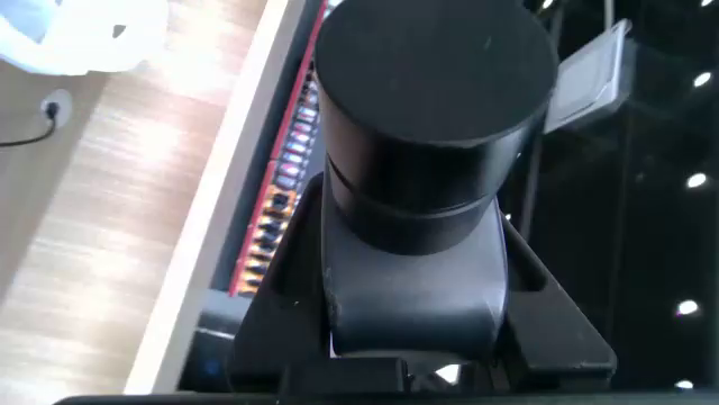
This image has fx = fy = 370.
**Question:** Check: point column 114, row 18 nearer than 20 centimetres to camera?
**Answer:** nope

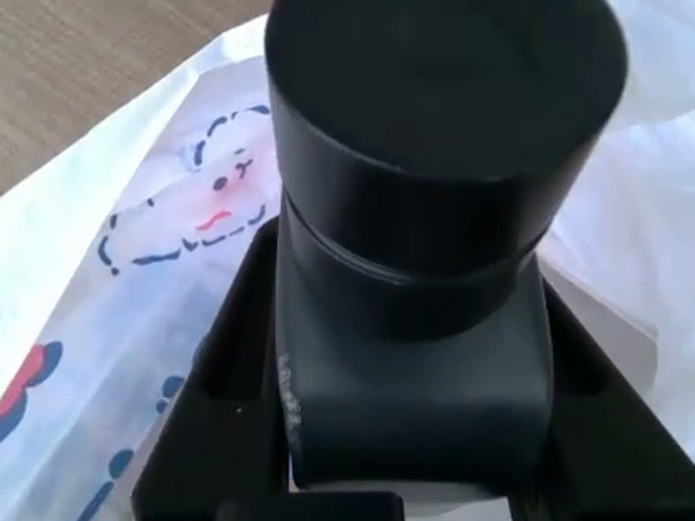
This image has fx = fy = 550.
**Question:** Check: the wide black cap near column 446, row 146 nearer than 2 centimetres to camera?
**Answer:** nope

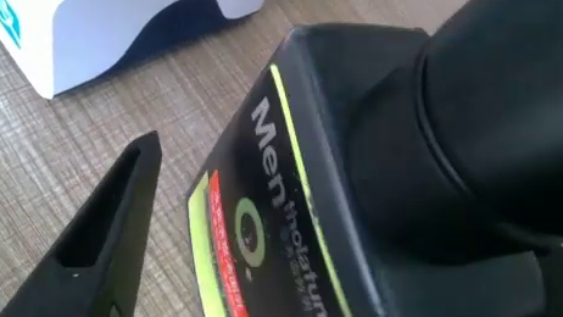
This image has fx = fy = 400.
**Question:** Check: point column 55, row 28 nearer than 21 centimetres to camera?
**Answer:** yep

